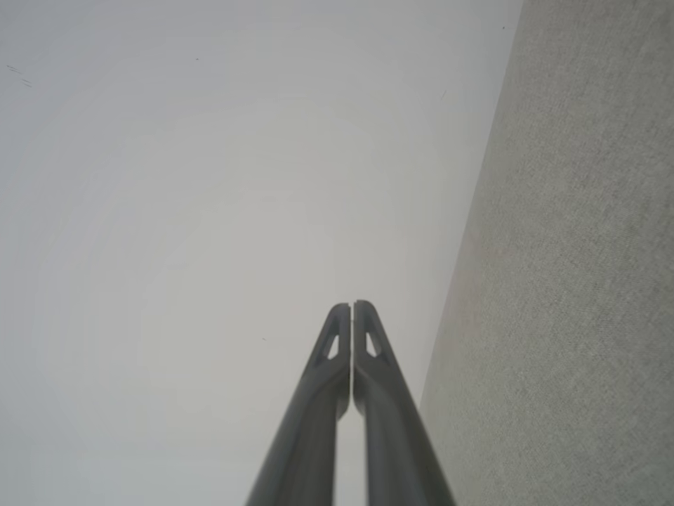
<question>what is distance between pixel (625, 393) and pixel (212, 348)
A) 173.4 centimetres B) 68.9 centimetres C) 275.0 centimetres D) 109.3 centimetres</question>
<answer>B</answer>
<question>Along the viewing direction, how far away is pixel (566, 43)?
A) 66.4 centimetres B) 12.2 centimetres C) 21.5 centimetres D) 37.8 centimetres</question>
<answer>C</answer>
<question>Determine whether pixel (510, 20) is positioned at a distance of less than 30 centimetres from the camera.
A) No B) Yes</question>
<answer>A</answer>
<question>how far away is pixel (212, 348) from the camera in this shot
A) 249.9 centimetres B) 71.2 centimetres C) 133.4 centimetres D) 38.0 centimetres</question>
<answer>B</answer>
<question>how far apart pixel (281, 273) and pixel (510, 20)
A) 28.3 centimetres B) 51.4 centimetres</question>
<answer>B</answer>
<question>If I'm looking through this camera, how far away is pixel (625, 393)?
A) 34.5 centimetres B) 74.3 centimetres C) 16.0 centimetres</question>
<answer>C</answer>
